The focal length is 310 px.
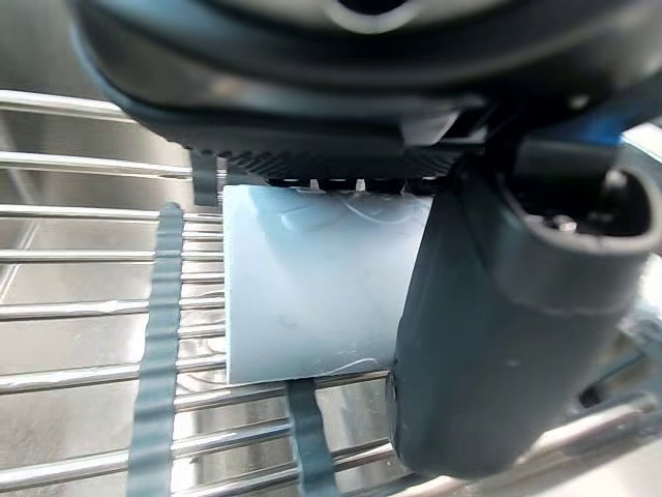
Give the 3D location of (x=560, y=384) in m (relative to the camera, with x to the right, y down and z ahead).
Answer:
(0.037, 0.021, 0.053)

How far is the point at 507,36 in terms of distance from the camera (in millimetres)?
39

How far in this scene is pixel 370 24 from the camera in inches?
1.51

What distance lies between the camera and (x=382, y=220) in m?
0.085

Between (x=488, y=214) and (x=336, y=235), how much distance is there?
0.042 meters

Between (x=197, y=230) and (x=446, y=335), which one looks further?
(x=197, y=230)

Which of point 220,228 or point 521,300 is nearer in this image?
point 521,300

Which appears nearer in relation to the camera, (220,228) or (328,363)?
(328,363)

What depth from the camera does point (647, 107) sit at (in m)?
0.043

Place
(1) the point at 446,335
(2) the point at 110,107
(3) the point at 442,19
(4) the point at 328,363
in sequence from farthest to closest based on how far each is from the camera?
(2) the point at 110,107 > (4) the point at 328,363 > (1) the point at 446,335 > (3) the point at 442,19

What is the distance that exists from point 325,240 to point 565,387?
0.189 ft

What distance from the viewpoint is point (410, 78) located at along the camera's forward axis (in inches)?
1.74

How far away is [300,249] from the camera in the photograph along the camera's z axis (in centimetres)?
7.8

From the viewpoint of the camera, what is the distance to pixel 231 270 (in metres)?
0.074

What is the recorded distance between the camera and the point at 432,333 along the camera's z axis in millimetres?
61

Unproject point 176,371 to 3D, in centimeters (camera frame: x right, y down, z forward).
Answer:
(-5.3, 3.3, 9.6)

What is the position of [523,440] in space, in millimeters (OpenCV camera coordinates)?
(37, 36, 63)

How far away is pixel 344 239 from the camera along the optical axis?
0.264 feet

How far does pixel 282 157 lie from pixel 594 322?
6.0 centimetres

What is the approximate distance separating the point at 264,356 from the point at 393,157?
56 millimetres

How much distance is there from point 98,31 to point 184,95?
12 millimetres

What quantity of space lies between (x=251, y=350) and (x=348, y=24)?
6.8 centimetres

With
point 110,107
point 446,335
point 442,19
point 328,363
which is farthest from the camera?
point 110,107
